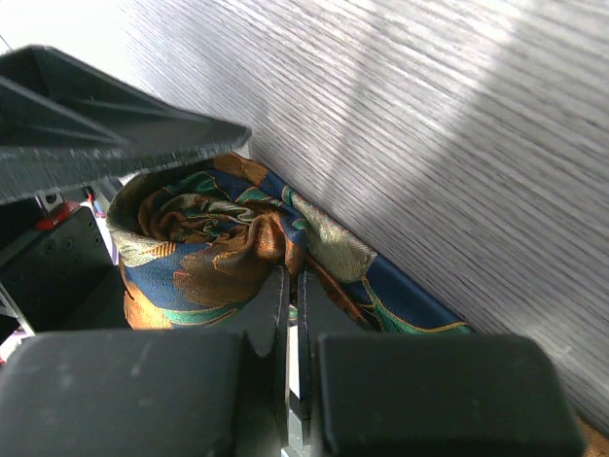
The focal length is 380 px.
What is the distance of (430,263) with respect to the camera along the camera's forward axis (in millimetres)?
106

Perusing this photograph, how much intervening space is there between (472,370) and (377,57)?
0.075m

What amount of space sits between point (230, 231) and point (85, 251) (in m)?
0.084

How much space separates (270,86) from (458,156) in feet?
0.216

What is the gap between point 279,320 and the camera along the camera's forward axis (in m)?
0.095

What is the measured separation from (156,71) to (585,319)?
0.193 metres

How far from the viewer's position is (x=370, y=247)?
122mm

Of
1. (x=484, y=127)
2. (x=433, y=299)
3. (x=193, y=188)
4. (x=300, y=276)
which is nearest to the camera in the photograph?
(x=484, y=127)

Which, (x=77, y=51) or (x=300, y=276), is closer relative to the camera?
(x=300, y=276)

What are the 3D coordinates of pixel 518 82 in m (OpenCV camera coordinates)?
(0.038, -0.026, 0.068)

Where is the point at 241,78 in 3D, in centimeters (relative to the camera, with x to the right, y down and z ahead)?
(-2.2, -5.2, 13.2)

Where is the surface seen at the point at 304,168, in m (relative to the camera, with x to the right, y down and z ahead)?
(0.000, -0.020, 0.130)

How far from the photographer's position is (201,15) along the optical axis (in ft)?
0.433

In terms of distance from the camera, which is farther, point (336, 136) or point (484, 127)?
point (336, 136)

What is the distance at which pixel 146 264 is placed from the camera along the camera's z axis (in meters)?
0.120

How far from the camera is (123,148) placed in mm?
109

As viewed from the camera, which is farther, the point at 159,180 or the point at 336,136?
the point at 159,180

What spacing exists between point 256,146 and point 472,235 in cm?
8.7

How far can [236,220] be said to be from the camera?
0.140 m

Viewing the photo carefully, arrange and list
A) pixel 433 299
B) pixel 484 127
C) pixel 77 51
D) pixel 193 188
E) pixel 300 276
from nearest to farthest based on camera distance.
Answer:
pixel 484 127
pixel 433 299
pixel 300 276
pixel 193 188
pixel 77 51

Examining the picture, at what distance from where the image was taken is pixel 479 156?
8.0 centimetres

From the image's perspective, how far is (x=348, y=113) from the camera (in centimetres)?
10.2

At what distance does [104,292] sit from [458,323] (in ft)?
0.522
